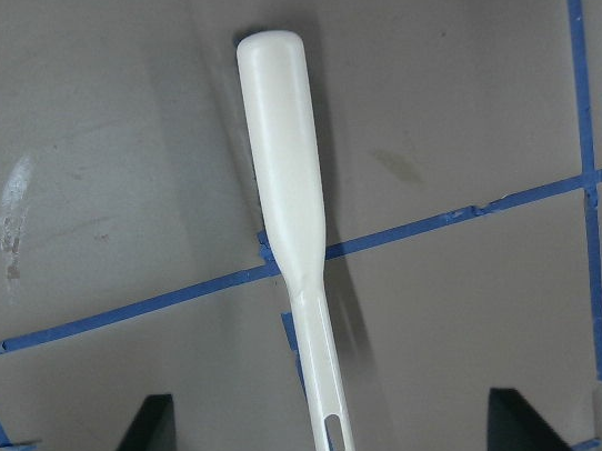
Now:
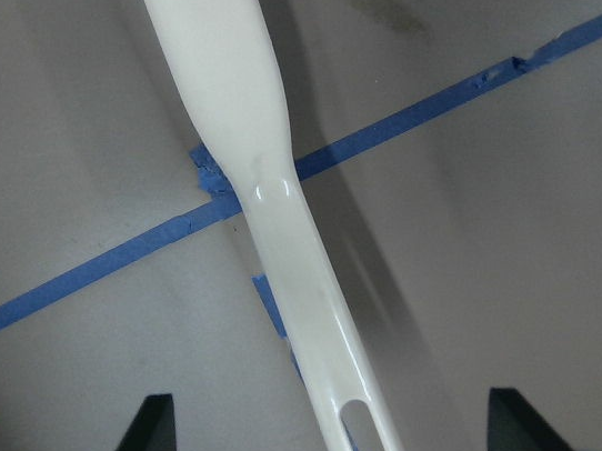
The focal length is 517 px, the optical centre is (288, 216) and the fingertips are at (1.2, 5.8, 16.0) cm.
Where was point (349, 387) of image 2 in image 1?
[332, 407]
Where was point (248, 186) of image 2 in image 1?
[296, 290]
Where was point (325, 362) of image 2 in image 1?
[321, 391]
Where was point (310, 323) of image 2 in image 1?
[318, 370]
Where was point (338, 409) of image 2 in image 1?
[324, 417]
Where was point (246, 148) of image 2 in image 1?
[299, 268]
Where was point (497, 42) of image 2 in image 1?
[464, 195]
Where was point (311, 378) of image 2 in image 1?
[311, 396]
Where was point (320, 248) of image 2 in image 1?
[330, 331]
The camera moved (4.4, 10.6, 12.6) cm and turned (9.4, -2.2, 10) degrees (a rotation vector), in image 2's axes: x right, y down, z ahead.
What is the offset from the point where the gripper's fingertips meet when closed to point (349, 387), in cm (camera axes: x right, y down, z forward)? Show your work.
In image 1: (332, 407)
Lens distortion: small
Corrected for the turn = (332, 407) rotated by (-9.4, 2.2, -10) degrees = (399, 498)
Disparity in y = 498 - 387 = 111 px
Pixels from centre = 498 - 216 = 282 px
Depth = (focal length × move down - pixels from centre × move ahead) / disparity = (517 × 10.6 - 282 × 12.6) / 111 = (5480.2 - 3553.2) / 111 = 1927 / 111 = 17.4 cm
Right of the camera = (x - centre x) × depth / focal length = (349 - 288) × 17.4 / 517 = 2.1 cm
Down from the camera = (y - centre y) × depth / focal length = (387 - 216) × 17.4 / 517 = 5.8 cm
Offset = (right, down, depth) - fingertips = (2.1, 5.8, 17.4) - (1.2, 5.8, 16.0) = (0.9, 0.0, 1.4) cm
If I closed now, would that point be between the fingertips? maybe
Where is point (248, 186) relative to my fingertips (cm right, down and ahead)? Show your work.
In image 1: (296, 290)
Lens distortion: small
Corrected for the turn = (296, 290) rotated by (-9.4, 2.2, -10) degrees = (337, 375)
Disparity in y = 375 - 186 = 189 px
Pixels from centre = 375 - 216 = 159 px
Depth = (focal length × move down - pixels from centre × move ahead) / disparity = (517 × 10.6 - 159 × 12.6) / 189 = (5480.2 - 2003.4) / 189 = 3476.8 / 189 = 18.4 cm
Right of the camera = (x - centre x) × depth / focal length = (248 - 288) × 18.4 / 517 = -1.4 cm
Down from the camera = (y - centre y) × depth / focal length = (186 - 216) × 18.4 / 517 = -1.1 cm
Offset = (right, down, depth) - fingertips = (-1.4, -1.1, 18.4) - (1.2, 5.8, 16.0) = (-2.6, -6.9, 2.4) cm
If I closed now, would that point be between the fingertips? no
